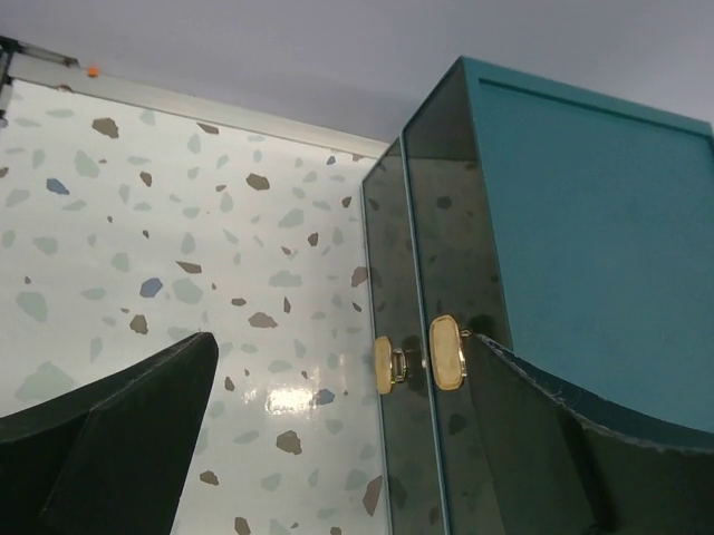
[request] Which item is closer to the fingertips of the robot's gripper, the teal box seen at <591, 245> or the brass knob seen at <447, 352>?
[reply] The brass knob
[request] Going by the photo, to move the teal box seen at <591, 245> to where the drawer seen at <386, 279> is, would you go right or left?
[reply] Left
